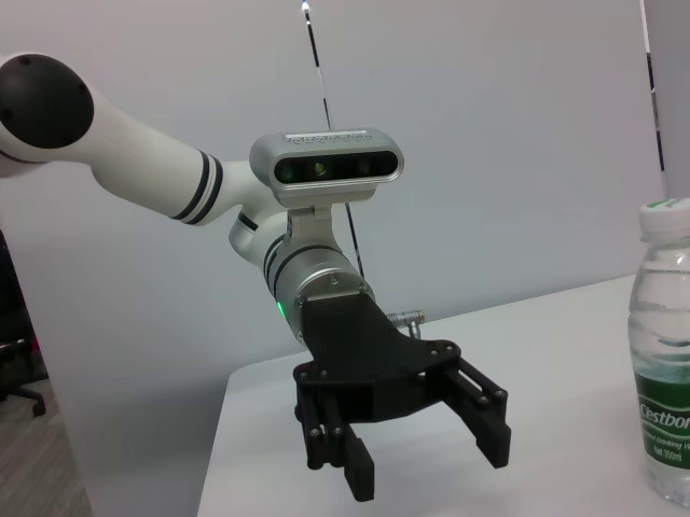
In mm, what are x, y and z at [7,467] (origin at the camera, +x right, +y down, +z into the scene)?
(-1439, 867, 2744)

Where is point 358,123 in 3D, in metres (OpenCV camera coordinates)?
(0.008, -0.172, 0.820)

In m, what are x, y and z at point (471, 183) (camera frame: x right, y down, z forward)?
(0.154, -0.099, 0.843)

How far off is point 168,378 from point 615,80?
673 millimetres

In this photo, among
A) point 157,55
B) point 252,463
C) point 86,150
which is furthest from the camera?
point 157,55

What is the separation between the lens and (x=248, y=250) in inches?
21.44

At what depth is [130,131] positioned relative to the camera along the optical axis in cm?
46.9

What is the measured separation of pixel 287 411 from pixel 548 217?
43.2 centimetres

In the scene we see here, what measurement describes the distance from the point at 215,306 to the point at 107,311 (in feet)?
0.43

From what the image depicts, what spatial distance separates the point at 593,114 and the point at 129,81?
570 millimetres

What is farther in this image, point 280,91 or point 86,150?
point 280,91

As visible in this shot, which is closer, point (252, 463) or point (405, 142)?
point (252, 463)

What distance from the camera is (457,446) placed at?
0.52 m

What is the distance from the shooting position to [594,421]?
0.51 m

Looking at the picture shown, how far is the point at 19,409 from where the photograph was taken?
3.50 m

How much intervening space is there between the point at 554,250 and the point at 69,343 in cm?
62.7

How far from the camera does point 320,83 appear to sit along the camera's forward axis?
2.636 ft

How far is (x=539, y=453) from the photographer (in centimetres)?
48.3

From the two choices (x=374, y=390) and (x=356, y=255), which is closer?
(x=374, y=390)

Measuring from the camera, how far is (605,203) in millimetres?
854

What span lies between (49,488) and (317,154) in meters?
2.47

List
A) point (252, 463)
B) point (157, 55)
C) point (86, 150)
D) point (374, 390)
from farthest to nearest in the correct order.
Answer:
point (157, 55), point (252, 463), point (86, 150), point (374, 390)

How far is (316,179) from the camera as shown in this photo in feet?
1.37
